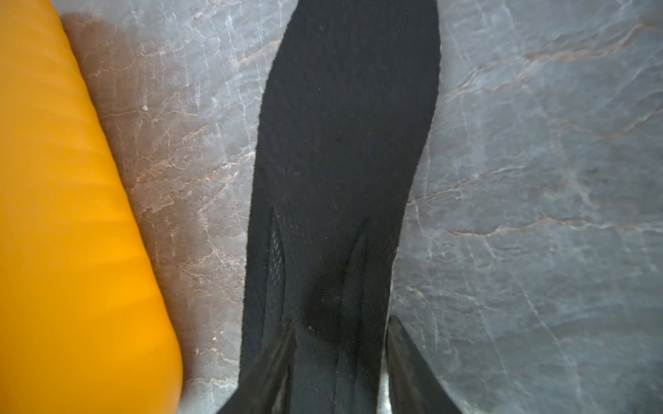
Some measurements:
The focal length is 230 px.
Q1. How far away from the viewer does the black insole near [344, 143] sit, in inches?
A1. 3.7in.

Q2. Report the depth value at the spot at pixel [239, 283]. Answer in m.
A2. 0.123m.

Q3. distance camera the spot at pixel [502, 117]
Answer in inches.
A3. 3.4in.

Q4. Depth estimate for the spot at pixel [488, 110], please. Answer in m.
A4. 0.087m.

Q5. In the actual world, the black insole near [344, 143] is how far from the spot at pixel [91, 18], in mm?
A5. 227mm.

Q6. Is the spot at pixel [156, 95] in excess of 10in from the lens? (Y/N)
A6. N.

